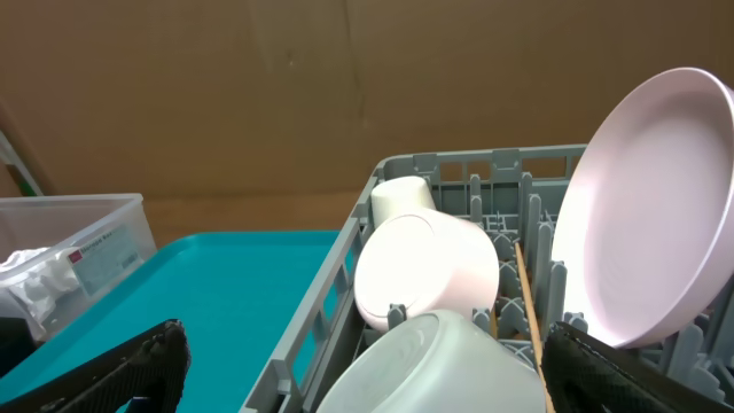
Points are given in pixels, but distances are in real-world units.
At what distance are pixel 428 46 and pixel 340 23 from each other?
0.130 meters

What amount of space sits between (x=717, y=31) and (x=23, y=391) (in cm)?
83.6

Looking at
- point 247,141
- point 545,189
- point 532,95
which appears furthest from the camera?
point 247,141

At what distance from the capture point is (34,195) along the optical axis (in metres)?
0.872

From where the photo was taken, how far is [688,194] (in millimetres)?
219

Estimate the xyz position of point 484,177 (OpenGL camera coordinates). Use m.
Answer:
(0.147, 0.034, -0.452)

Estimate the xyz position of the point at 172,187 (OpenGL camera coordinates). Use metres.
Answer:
(-0.387, 0.036, -0.751)

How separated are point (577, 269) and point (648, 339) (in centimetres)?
10.3

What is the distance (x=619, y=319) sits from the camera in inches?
9.42

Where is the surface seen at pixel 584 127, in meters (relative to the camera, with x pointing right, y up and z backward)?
(0.312, 0.109, -0.523)

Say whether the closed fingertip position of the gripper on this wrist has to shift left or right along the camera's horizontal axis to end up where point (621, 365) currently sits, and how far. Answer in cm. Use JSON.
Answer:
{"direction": "right", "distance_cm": 4.8}

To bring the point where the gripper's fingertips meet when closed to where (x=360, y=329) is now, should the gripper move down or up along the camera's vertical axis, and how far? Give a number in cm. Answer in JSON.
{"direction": "down", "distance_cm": 6.7}

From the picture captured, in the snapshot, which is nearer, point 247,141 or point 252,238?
point 252,238

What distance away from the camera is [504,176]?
434 mm

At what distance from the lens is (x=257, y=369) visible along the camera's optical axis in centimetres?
32.0

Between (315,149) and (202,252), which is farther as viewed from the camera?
(315,149)

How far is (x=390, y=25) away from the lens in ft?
1.690

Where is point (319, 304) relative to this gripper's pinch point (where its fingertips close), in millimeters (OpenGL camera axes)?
(-29, -30, -148)

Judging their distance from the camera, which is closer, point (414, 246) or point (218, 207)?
point (414, 246)

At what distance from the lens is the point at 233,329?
37.3 cm

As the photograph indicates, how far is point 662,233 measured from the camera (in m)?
0.233

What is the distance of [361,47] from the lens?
0.538 m

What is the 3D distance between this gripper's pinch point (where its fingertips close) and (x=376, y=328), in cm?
17.7

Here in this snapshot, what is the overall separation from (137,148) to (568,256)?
76.1cm

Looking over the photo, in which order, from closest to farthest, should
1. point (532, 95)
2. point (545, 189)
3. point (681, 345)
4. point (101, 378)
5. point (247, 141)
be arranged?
point (101, 378)
point (681, 345)
point (545, 189)
point (532, 95)
point (247, 141)

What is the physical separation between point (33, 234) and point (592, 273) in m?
0.765

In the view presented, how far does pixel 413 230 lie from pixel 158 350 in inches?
8.27
